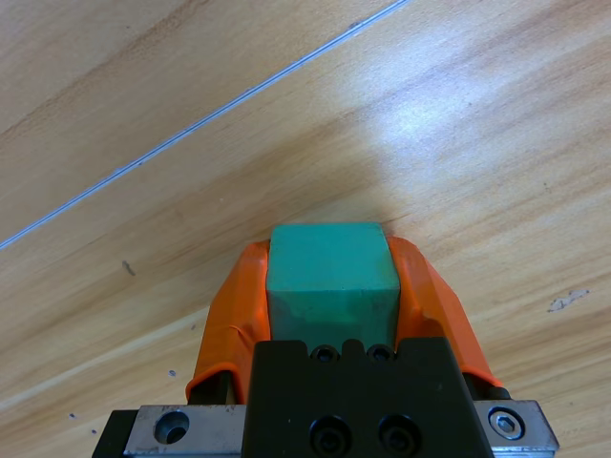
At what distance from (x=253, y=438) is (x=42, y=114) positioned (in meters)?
0.123

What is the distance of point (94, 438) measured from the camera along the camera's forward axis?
0.211m

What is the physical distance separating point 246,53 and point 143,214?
7.0 cm

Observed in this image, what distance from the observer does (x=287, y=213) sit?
14.1cm

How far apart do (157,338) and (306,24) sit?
144 mm

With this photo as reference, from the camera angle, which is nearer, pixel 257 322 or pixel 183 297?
pixel 257 322

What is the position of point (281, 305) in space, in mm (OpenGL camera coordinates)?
(-7, -22, -113)

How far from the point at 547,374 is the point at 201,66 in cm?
20.8

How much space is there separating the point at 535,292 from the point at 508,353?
0.037 m

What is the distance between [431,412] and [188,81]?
11.1cm

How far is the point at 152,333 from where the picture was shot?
17.1cm

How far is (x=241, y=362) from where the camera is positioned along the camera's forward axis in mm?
92

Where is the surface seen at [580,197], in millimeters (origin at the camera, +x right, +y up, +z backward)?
(102, 13, -138)

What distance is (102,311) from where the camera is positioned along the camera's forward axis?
0.165m

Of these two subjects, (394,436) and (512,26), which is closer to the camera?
(394,436)

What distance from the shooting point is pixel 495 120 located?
124mm

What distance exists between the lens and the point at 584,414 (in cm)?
20.2

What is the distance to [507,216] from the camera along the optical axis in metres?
0.142

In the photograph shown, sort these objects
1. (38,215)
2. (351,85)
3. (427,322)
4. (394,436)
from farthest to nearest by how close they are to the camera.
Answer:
(38,215)
(351,85)
(427,322)
(394,436)

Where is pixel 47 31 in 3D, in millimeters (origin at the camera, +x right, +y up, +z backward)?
(-76, 60, -110)

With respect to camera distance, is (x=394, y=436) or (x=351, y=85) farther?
(x=351, y=85)

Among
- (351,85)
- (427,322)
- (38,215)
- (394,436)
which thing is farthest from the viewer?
(38,215)

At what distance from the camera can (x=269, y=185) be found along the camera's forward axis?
135 millimetres
